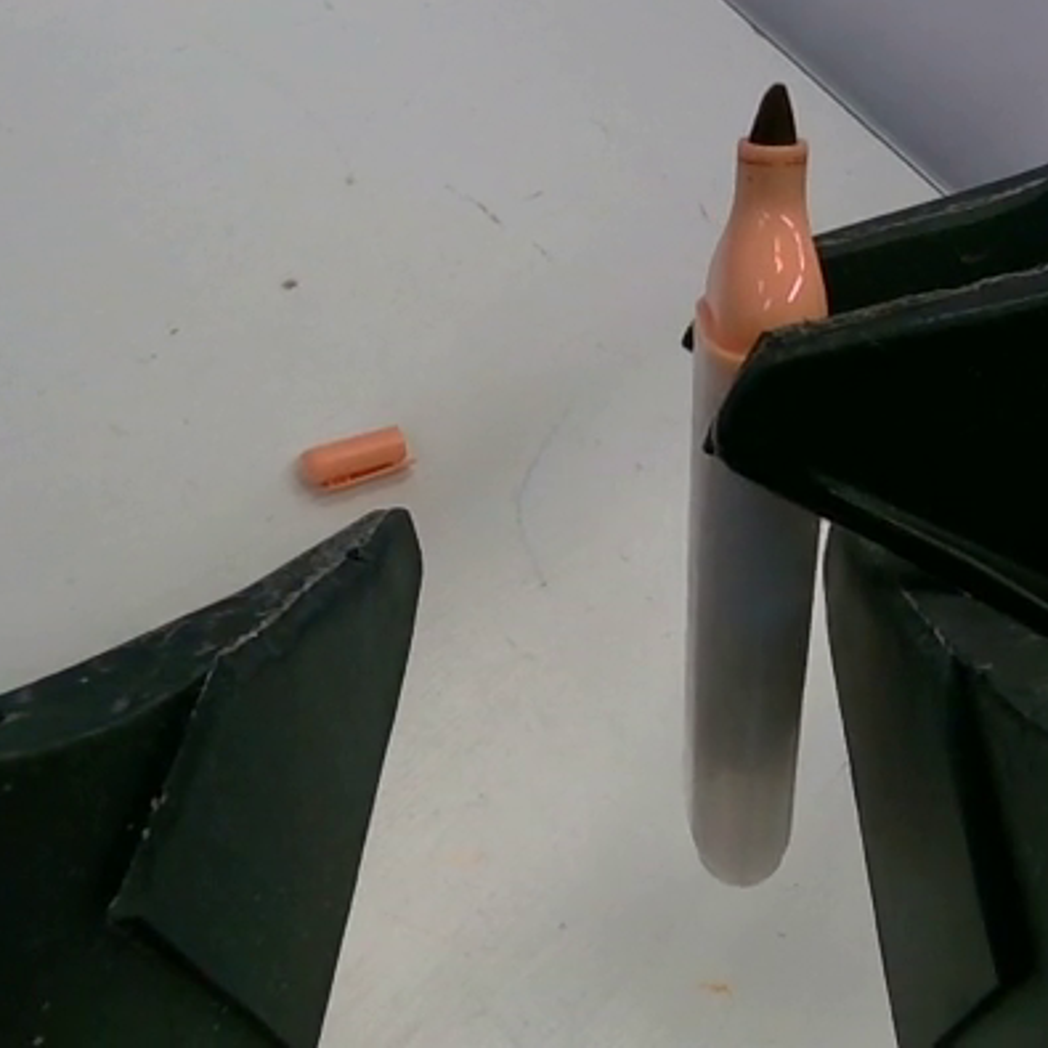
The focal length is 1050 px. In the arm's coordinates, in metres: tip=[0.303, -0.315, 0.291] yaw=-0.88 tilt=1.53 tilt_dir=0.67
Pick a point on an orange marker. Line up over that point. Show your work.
Orange marker: at (754, 651)
Where the gripper would land: (616, 538)
Gap right in the image: about 0.013 m
Gap up in the image: about -0.024 m
Image right, in the arm's axes = (cos(yaw), sin(yaw)) = (cos(-0.88), sin(-0.88)) = (0.637, -0.771)
Image up, in the arm's axes = (-sin(yaw), cos(yaw)) = (0.771, 0.637)
Move = gap right * image right + gap up * image up = 0.013 * (0.637, -0.771) + (-0.024) * (0.771, 0.637) = (-0.010, -0.025) m
Goal = tip + move = (0.303, -0.315) + (-0.010, -0.025) = (0.293, -0.340) m
Length of the move = sqrt((-0.010)^2 + (-0.025)^2) = 0.027 m
Lined up already (within 0.02 m)? 0.027 >= 0.02, so no
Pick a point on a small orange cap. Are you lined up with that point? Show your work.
Small orange cap: at (351, 460)
Where the gripper would land: (616, 538)
Gap right in the image: about -0.037 m
Gap up in the image: about 0.163 m
Image right, in the arm's axes = (cos(yaw), sin(yaw)) = (cos(-0.88), sin(-0.88)) = (0.637, -0.771)
Image up, in the arm's axes = (-sin(yaw), cos(yaw)) = (0.771, 0.637)
Move = gap right * image right + gap up * image up = -0.037 * (0.637, -0.771) + 0.163 * (0.771, 0.637) = (0.102, 0.132) m
Goal = tip + move = (0.303, -0.315) + (0.102, 0.132) = (0.405, -0.183) m
Length of the move = sqrt(0.102^2 + 0.132^2) = 0.167 m
Lined up (within 0.02 m)? 0.167 >= 0.02, so no
